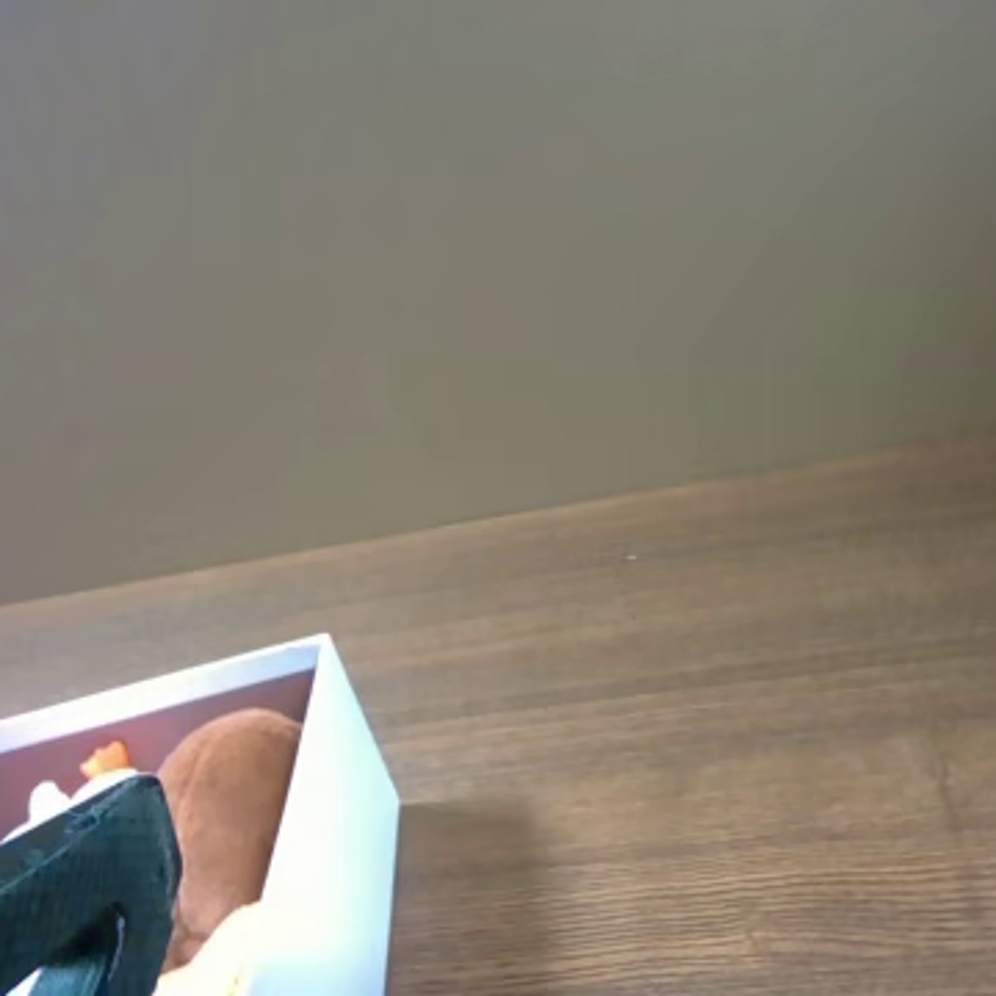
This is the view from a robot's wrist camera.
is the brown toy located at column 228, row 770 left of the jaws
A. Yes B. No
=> A
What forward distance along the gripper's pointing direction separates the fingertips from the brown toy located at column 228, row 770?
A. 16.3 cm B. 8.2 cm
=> A
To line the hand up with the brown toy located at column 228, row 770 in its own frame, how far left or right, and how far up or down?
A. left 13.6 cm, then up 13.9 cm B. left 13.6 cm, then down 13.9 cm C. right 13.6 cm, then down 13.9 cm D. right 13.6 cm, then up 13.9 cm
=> B
